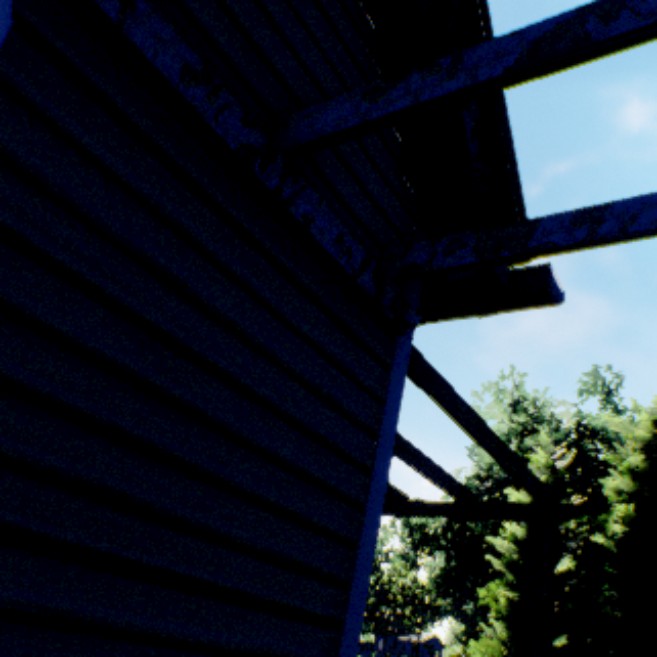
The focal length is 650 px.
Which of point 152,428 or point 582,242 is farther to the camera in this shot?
point 582,242

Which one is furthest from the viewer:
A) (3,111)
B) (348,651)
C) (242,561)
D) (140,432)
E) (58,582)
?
(348,651)

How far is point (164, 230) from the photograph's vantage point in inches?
81.7

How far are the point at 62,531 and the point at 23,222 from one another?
763mm

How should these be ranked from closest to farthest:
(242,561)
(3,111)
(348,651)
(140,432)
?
(3,111) → (140,432) → (242,561) → (348,651)

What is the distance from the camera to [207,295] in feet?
7.14

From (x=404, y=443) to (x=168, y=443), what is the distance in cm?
350

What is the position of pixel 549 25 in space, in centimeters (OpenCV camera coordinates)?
(64, -84, 200)

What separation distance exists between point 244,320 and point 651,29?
1432mm

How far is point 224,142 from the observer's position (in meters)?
2.28

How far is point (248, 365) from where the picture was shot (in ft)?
7.48

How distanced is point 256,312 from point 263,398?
0.30 metres

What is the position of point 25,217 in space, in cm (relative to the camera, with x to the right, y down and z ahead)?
(-73, -25, 172)

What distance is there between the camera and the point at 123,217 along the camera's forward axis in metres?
1.96

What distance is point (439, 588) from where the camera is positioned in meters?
47.2

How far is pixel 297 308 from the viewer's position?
2.55 metres

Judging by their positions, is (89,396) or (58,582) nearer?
(58,582)

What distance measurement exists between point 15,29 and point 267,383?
118cm

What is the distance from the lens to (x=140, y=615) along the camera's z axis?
5.80ft

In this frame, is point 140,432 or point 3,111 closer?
point 3,111

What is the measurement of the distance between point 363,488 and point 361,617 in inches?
21.4

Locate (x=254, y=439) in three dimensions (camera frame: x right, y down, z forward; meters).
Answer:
(-0.25, 0.39, 2.25)

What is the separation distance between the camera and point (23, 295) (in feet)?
5.51
